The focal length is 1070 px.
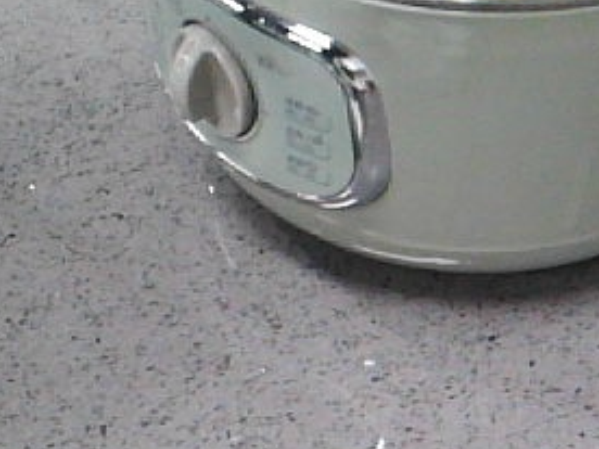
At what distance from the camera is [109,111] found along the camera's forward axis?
19.43 inches

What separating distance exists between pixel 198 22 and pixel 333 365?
0.417 feet

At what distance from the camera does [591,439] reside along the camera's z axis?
0.358m

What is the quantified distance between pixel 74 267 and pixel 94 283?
0.038 feet

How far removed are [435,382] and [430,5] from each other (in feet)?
0.455

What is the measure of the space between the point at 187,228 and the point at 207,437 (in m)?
0.100

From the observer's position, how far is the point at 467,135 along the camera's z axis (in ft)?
1.095

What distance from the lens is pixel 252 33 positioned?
1.113 ft

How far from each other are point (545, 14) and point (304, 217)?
0.122m

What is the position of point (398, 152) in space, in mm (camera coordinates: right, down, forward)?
(31, -23, 342)

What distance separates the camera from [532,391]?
1.223 feet

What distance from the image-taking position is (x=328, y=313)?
40.5cm

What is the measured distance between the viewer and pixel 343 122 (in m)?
0.338

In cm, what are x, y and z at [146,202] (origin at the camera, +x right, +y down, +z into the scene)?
(-6.2, -0.8, 45.2)

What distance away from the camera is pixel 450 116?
329mm

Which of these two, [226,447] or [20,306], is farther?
[20,306]

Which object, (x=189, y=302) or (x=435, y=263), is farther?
(x=189, y=302)

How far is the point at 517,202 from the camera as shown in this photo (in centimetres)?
35.3

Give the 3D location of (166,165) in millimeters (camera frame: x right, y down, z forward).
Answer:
(-56, -24, 467)

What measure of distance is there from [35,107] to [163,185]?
79 millimetres
